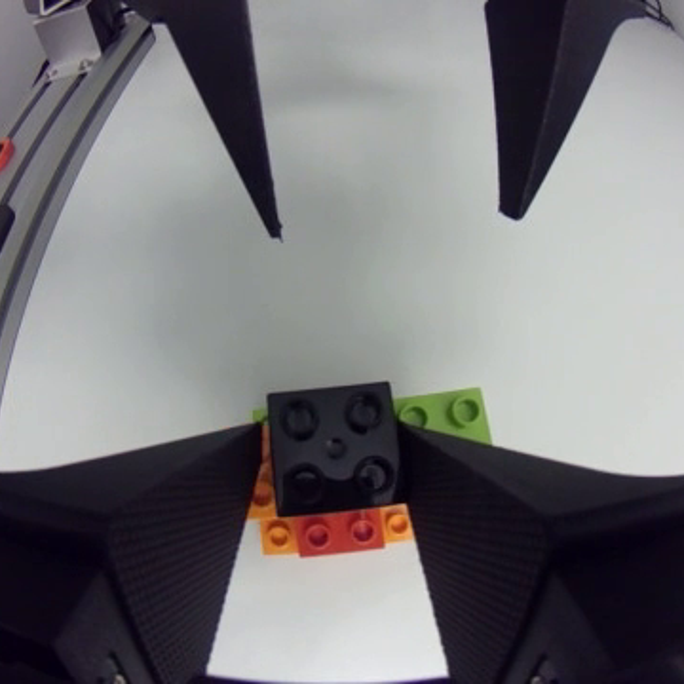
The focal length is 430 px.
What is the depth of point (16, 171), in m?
0.223
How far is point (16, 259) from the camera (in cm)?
20.8
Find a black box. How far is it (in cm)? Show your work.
Location: (337, 468)
Edges: (273, 455), (398, 443)
Size in the image = sqrt((398 - 273)^2 + (455 - 443)^2) = 126 px
Actual size: about 3.9 cm
Distance from the camera = focal length * actual size / size in the image = 430 * 3.9 / 126 = 13.3 cm
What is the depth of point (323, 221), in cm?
25.0
